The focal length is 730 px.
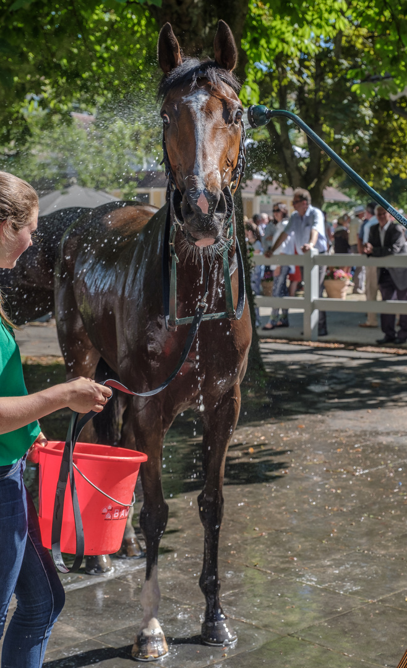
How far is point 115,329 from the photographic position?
4.36 m

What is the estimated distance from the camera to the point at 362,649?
11.2 ft

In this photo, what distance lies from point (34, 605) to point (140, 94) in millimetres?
10173

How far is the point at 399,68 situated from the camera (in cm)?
1073

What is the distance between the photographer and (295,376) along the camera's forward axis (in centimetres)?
1032

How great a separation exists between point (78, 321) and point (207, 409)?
164 cm

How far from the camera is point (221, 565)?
176 inches

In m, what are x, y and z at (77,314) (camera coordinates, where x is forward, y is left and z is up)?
(5.09, 0.88, 0.14)

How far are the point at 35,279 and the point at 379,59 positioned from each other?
13.1m

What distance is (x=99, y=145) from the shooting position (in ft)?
107

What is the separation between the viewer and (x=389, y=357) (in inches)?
468

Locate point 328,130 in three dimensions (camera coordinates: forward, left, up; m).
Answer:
(25.42, -4.34, 7.04)

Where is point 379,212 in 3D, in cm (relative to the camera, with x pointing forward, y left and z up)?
(1268, -304, 210)

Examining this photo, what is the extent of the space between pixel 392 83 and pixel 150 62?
3.63m

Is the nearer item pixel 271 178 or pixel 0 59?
pixel 0 59

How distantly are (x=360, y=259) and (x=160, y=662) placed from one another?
10.9 metres

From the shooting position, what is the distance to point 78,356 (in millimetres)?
5148

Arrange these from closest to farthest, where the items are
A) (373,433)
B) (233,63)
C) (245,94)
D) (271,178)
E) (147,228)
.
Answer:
(233,63) < (147,228) < (373,433) < (245,94) < (271,178)

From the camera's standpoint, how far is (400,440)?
7.23 meters

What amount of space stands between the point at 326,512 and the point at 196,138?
3.25 meters

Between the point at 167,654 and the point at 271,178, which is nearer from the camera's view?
the point at 167,654

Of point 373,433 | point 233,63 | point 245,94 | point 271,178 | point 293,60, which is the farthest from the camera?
point 271,178

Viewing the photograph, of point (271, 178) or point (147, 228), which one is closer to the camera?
point (147, 228)
